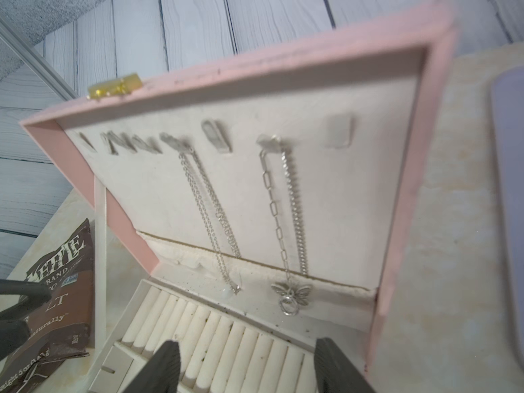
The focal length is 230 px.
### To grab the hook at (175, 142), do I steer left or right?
Left.

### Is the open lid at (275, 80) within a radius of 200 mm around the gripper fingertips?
Yes.

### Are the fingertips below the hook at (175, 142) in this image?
Yes.

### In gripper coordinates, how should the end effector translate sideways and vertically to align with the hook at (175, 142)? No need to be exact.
Left: 40 mm, then up: 65 mm.

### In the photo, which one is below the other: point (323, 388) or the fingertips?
Point (323, 388).

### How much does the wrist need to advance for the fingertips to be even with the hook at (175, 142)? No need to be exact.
63 mm.

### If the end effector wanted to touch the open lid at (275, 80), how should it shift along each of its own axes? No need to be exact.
Right: 10 mm, then up: 92 mm, then forward: 28 mm.

